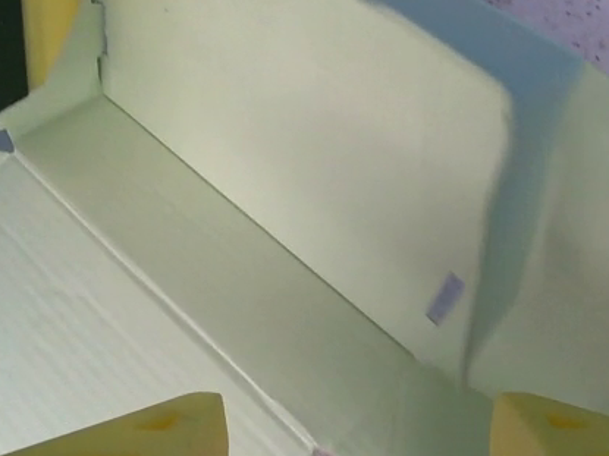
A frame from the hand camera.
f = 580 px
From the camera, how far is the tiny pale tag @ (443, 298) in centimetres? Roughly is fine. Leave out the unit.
14

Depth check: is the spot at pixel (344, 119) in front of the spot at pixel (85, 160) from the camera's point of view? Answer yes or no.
yes

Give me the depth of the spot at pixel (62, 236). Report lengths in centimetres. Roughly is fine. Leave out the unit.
18

